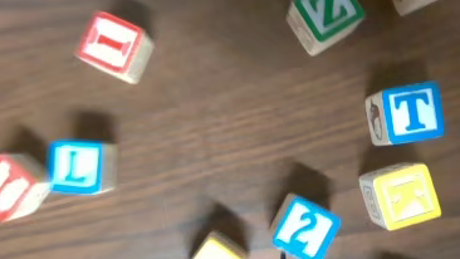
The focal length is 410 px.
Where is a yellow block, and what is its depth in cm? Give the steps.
Position in the image: (405, 186)
Opposite edges: (397, 170), (415, 223)
Size in pixels = √((415 − 397)² + (223 − 170)²) = 56 px
Real size ≈ 3.1 cm
Depth = focal length × real size ÷ size in pixels = 410 × 3.1 ÷ 56 = 22.7 cm
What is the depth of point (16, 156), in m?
0.260
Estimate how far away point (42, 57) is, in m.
0.272
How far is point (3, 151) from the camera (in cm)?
27.7
